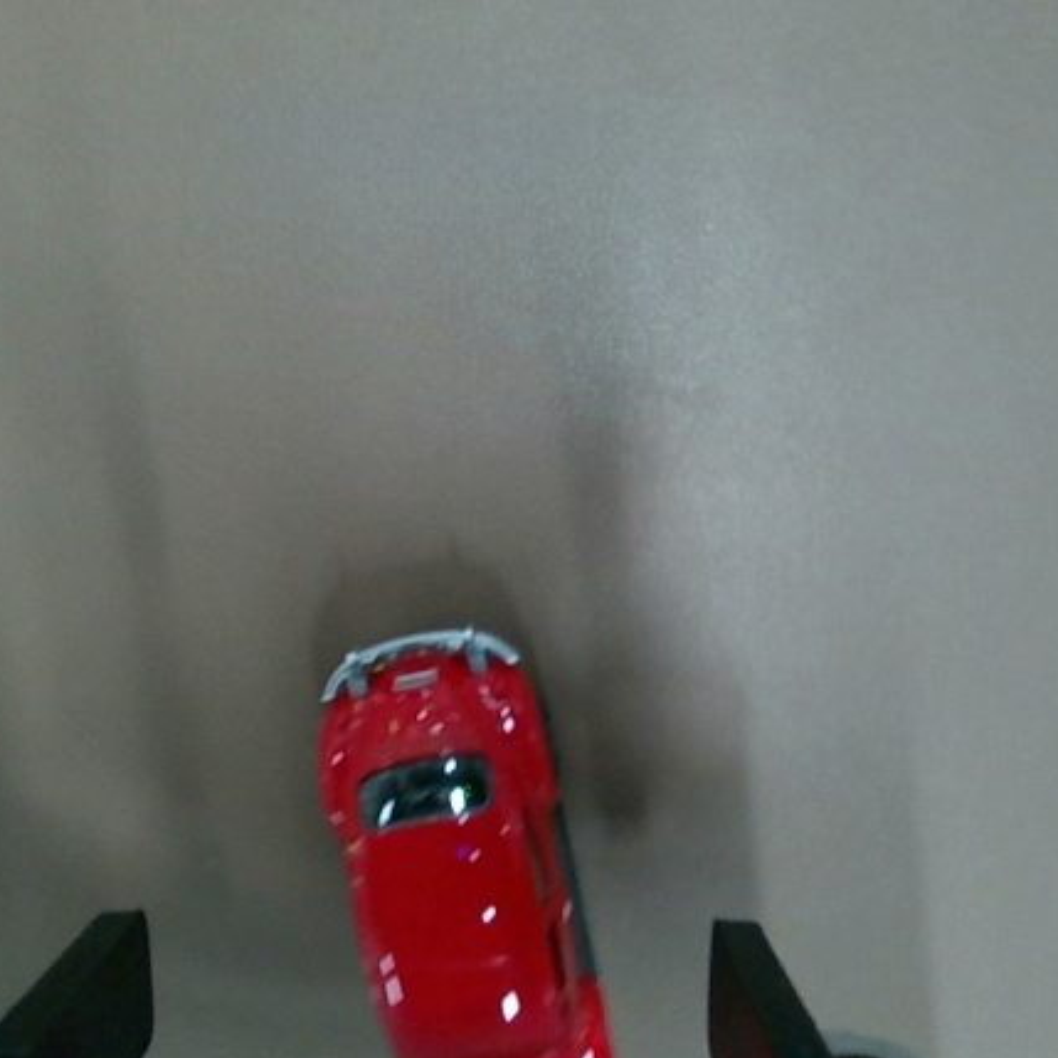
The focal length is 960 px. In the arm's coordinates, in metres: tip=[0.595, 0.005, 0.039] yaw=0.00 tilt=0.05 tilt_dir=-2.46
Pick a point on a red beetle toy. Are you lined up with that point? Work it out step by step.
Red beetle toy: pixel (462, 928)
Going straight down, the gripper lands at: (439, 943)
Gap right in the picture ≈ 0.004 m
Gap up in the picture ≈ 0.003 m
Picture right, in the arm's axes = (cos(yaw), sin(yaw)) = (cos(0.00), sin(0.00)) = (1.000, 0.000)
Picture up, in the arm's axes = (-sin(yaw), cos(yaw)) = (0.000, 1.000)
Move = gap right × picture right + gap up × picture up = 0.004 × (1.000, 0.000) + 0.003 × (0.000, 1.000) = (0.004, 0.003) m
New position = tip + move = (0.595, 0.005) + (0.004, 0.003) = (0.599, 0.008) m
Distance to move = √(0.004² + 0.003²) = 0.005 m
Lined up (within 0.02 m)? 0.005 < 0.02, so yes
